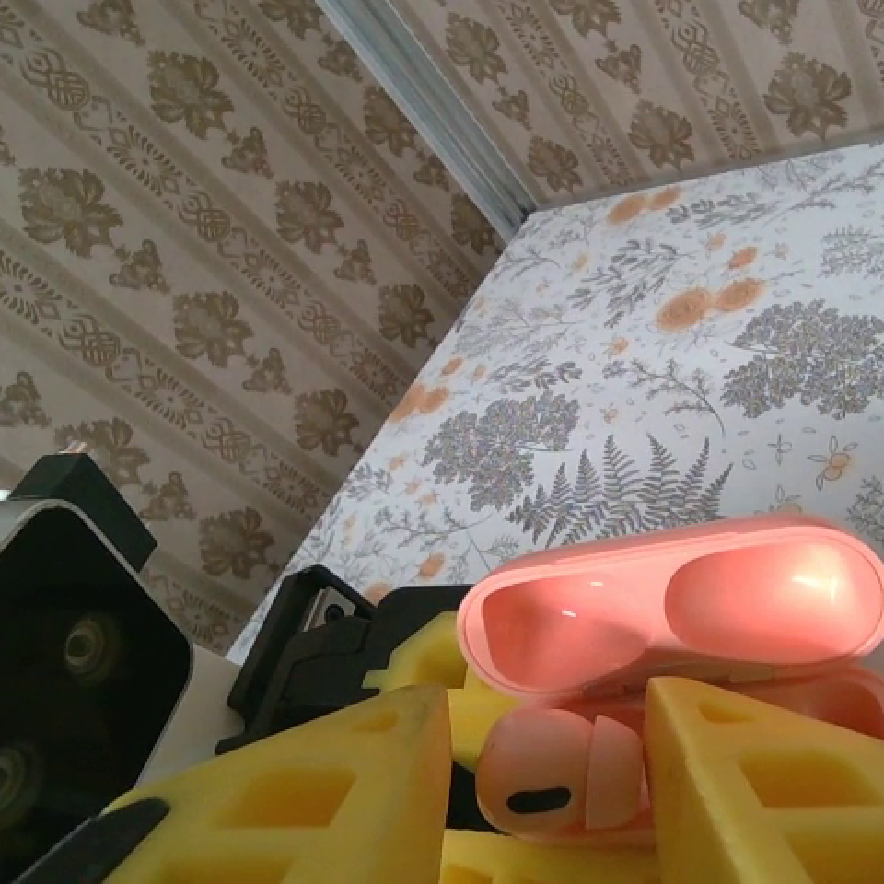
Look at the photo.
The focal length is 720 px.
**what's the side-to-side gap from the fingers to the pink charging case located at [767, 597]
Answer in centimetres.**
right by 2.9 centimetres

**The pink charging case located at [767, 597] is how far from the camera, in centimetres?**
9.7 centimetres

**wrist view, how much up or down to line the jaws with the pink charging case located at [767, 597], in centimetres?**
up by 1.2 centimetres

